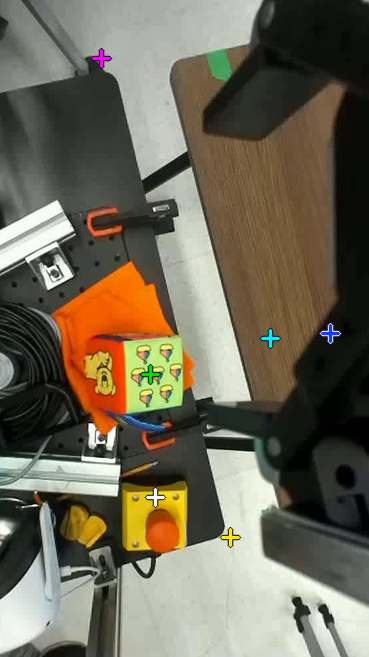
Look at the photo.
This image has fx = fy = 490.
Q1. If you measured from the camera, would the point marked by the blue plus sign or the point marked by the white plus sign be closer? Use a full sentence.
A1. Between the point marked by the blue plus sign and the point marked by the white plus sign, the one closer to the camera is the point marked by the blue plus sign.

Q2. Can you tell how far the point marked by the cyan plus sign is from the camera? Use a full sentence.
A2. The z-distance from the camera to the point marked by the cyan plus sign is 645 millimetres.

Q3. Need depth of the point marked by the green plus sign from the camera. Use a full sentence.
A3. The distance between the lens and the point marked by the green plus sign is 507 millimetres.

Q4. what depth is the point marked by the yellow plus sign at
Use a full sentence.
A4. The point marked by the yellow plus sign appears at a camera distance of 1401 millimetres.

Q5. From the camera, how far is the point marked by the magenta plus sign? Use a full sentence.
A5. The point marked by the magenta plus sign sits 1242 millimetres from the camera.

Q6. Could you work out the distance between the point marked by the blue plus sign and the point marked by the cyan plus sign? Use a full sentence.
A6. The vector from the point marked by the blue plus sign to the point marked by the cyan plus sign has a length of 563 millimetres.

